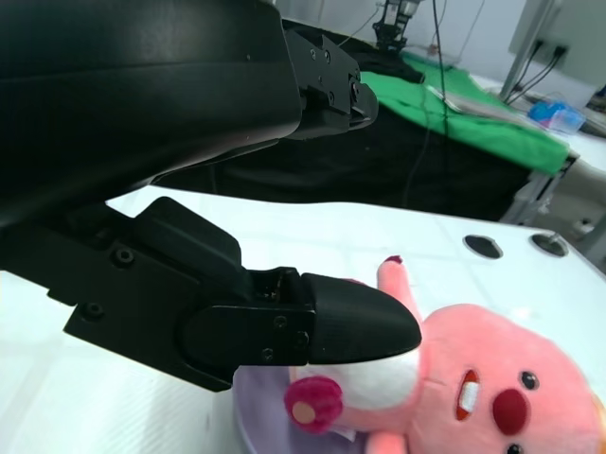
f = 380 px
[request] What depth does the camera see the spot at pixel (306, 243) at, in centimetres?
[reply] ~47.9 centimetres
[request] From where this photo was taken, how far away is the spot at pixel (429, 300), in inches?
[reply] ~17.5 inches
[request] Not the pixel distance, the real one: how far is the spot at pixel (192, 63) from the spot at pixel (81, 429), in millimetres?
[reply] ~277 millimetres
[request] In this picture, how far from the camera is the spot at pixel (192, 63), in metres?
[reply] ~0.063 metres
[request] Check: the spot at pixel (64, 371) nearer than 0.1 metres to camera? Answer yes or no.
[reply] No
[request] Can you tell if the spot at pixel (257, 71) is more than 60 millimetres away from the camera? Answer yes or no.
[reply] Yes
